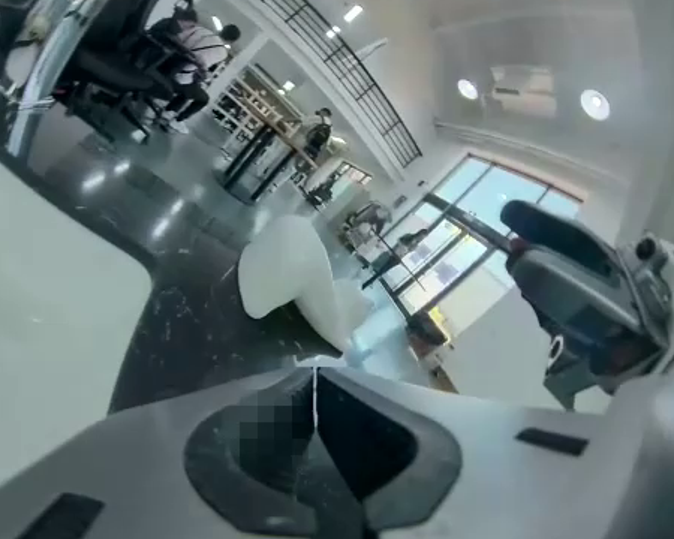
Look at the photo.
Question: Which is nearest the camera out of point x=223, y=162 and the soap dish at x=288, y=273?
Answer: the soap dish at x=288, y=273

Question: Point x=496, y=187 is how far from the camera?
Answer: approximately 4.30 m

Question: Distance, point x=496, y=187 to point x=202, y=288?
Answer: approximately 5.79 m

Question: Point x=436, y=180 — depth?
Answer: approximately 5.22 m

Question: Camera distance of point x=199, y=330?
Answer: approximately 0.12 m

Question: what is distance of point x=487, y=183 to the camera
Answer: approximately 4.47 m

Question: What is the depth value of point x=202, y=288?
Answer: approximately 0.15 m

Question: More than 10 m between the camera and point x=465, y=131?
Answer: no

